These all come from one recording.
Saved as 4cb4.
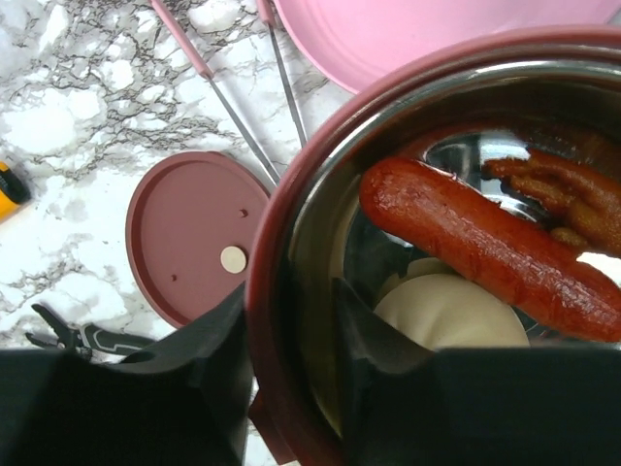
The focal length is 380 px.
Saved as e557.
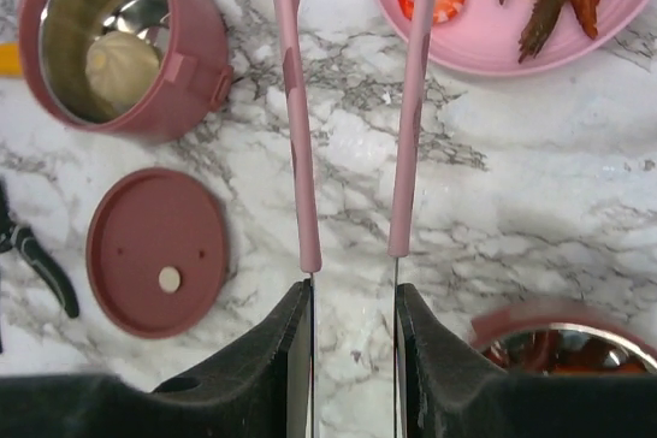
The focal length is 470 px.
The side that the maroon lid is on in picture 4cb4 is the left.
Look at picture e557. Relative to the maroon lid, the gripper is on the right.
